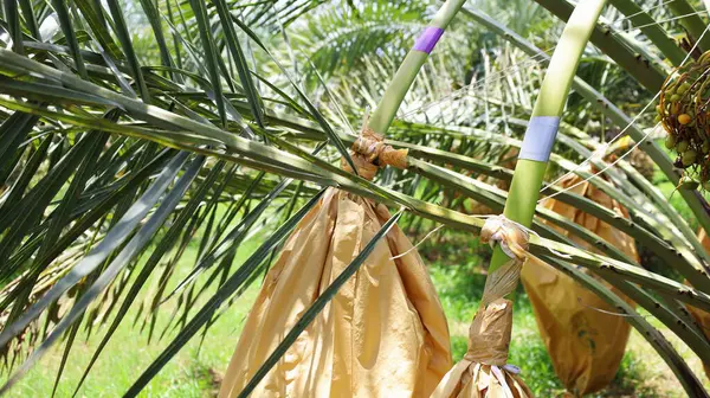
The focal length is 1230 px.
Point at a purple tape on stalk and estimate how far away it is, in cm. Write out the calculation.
Pixel: (540, 137)
Opposite edges: (529, 159), (550, 116)
Span in the image = √((550 - 529)² + (159 - 116)²) = 48 px
True span ≈ 4.8 cm
Depth = focal length · true span / span in the image = 1230 · 4.8 / 48 = 123.0 cm
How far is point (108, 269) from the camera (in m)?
1.021
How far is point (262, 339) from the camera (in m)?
1.377
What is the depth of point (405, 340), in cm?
135.2
